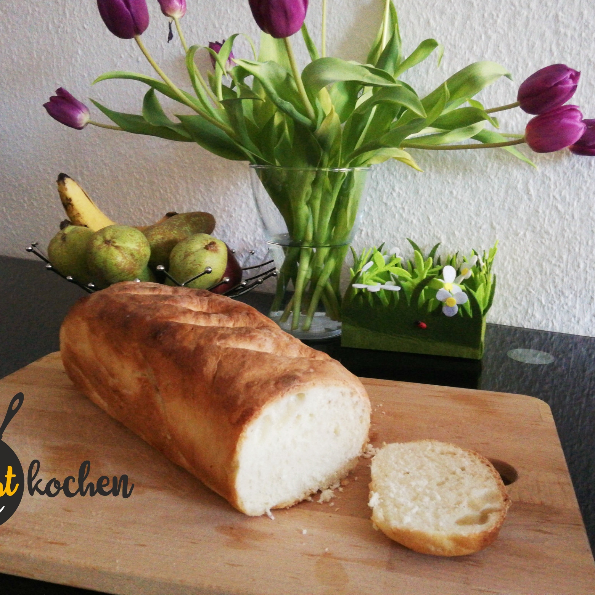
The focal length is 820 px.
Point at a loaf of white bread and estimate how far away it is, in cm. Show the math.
Location: (219, 391)
Endpoints: (68, 315), (355, 462)
Apparent size = sqrt((355 - 68)^2 + (462 - 315)^2) = 322 px
Actual size ≈ 24.2 cm
Depth = focal length * actual size / apparent size = 820 * 24.2 / 322 = 61.6 cm
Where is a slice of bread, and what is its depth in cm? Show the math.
Location: (436, 497)
Endpoints: (372, 476), (503, 518)
Apparent size = sqrt((503 - 372)^2 + (518 - 476)^2) = 138 px
Actual size ≈ 9.7 cm
Depth = focal length * actual size / apparent size = 820 * 9.7 / 138 = 57.6 cm
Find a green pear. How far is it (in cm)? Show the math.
Location: (175, 233)
Endpoints: (151, 249), (209, 213)
Apparent size = sqrt((209 - 151)^2 + (249 - 213)^2) = 68 px
Actual size ≈ 7.2 cm
Depth = focal length * actual size / apparent size = 820 * 7.2 / 68 = 86.8 cm
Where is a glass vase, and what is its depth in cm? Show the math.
Location: (308, 242)
Endpoints: (308, 168), (309, 339)
Apparent size = sqrt((309 - 308)^2 + (339 - 168)^2) = 171 px
Actual size ≈ 16.9 cm
Depth = focal length * actual size / apparent size = 820 * 16.9 / 171 = 81.0 cm
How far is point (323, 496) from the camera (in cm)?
60.1
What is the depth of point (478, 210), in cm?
85.9
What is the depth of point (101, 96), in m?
0.979
